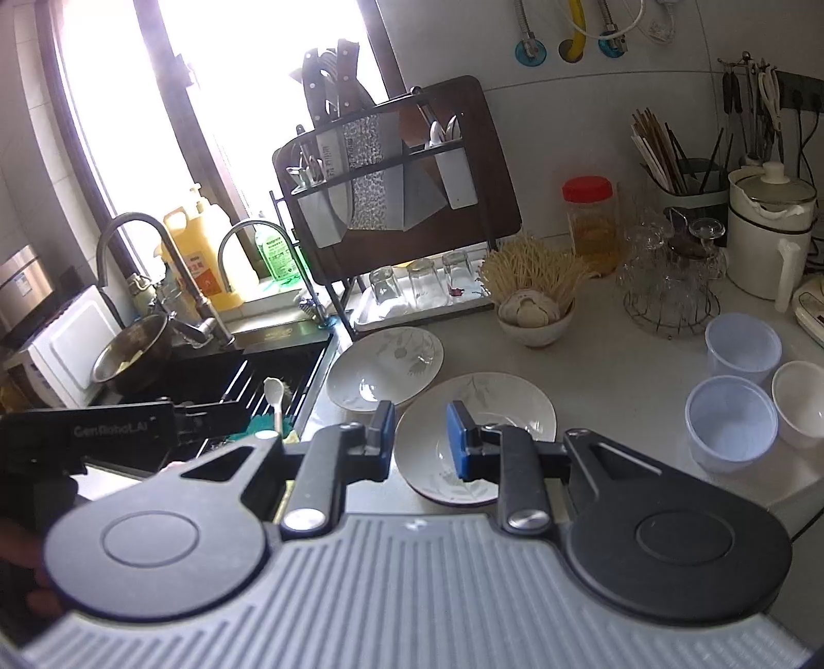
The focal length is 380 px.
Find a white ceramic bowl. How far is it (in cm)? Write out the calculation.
Location: (536, 337)
Endpoints: (507, 335), (570, 323)
Apparent size = sqrt((570 - 507)^2 + (335 - 323)^2) = 64 px
Actual size: about 8.9 cm
Depth = focal length * actual size / apparent size = 380 * 8.9 / 64 = 52.8 cm
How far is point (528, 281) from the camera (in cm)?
54.2
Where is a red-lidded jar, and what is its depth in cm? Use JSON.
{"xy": [587, 196], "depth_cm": 58.8}
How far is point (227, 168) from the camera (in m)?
0.86
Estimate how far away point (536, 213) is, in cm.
70.3
